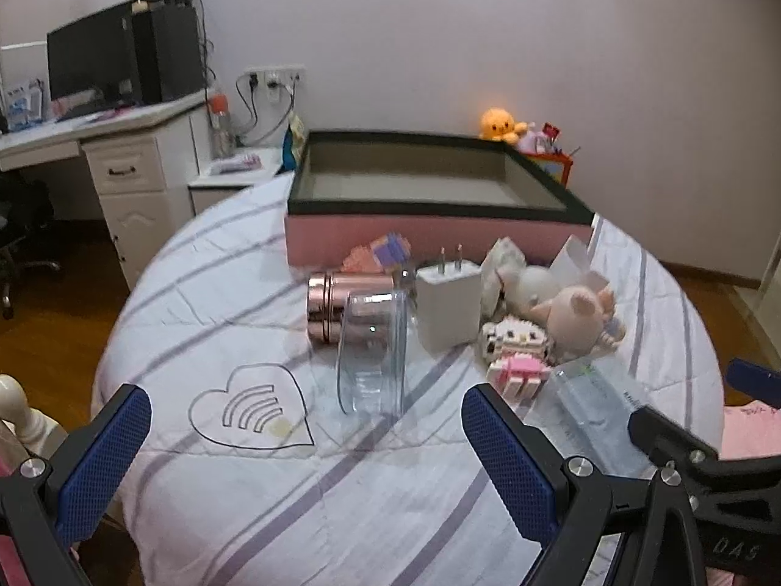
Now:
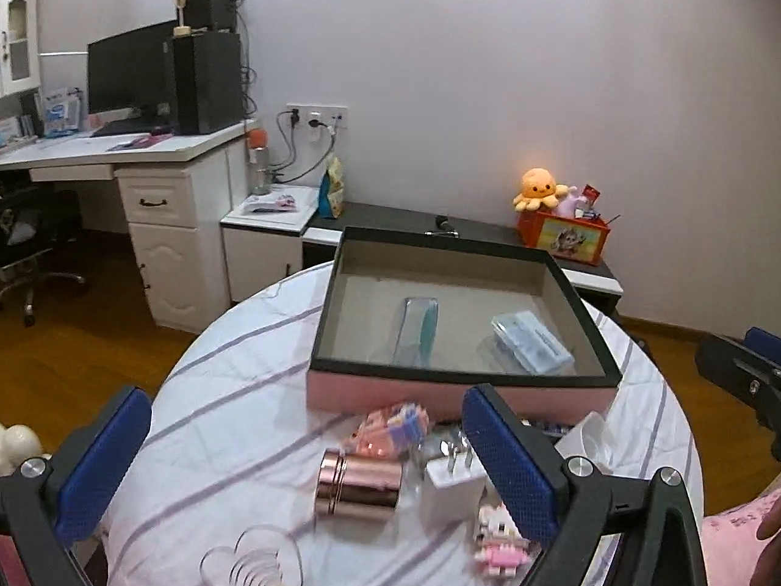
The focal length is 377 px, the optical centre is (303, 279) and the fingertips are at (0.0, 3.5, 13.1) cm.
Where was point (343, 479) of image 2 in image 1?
[334, 295]
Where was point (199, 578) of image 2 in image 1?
[189, 427]
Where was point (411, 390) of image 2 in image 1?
[390, 224]
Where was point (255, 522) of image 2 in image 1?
[247, 361]
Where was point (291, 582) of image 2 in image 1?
[294, 414]
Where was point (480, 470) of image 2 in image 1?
[472, 269]
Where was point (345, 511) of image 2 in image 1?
[341, 333]
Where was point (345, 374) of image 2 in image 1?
[324, 215]
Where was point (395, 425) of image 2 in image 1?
[378, 246]
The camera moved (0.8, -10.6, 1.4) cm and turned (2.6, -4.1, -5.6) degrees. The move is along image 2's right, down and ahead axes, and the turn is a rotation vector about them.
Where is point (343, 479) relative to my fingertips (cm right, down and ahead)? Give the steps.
Same point in image 1: (334, 295)
Lens distortion: too large to triangulate
Depth ≈ 20.9 cm
Right of the camera ≈ 2.5 cm
Down from the camera ≈ 12.4 cm
From the fingertips = (right, down, depth) − fingertips = (2.5, 12.4, 20.9) − (0.0, 3.5, 13.1) = (2.5, 8.9, 7.8) cm
Is that point where the fingertips would close? no
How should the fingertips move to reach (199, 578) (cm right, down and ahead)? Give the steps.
Same point in image 1: (189, 427)
Lens distortion: too large to triangulate
Depth ≈ 17.6 cm
Right of the camera ≈ -6.6 cm
Down from the camera ≈ 19.0 cm
From the fingertips = (right, down, depth) − fingertips = (-6.6, 19.0, 17.6) − (0.0, 3.5, 13.1) = (-6.6, 15.5, 4.5) cm
Is that point where the fingertips would close? no
